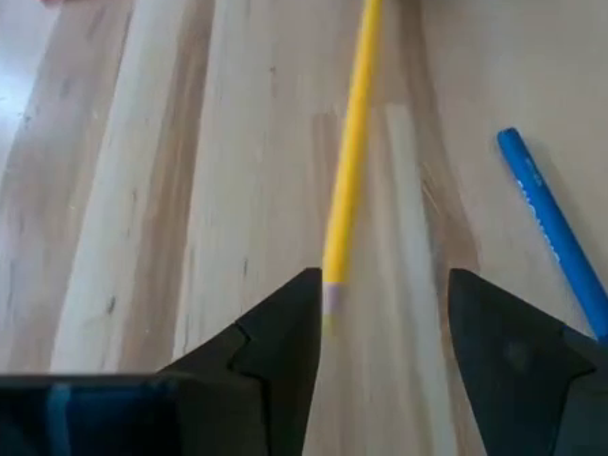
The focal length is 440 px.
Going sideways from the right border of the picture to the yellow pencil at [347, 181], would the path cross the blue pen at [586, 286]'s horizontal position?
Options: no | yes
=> yes
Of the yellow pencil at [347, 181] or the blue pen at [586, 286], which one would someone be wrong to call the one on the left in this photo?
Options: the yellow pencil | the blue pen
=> the blue pen
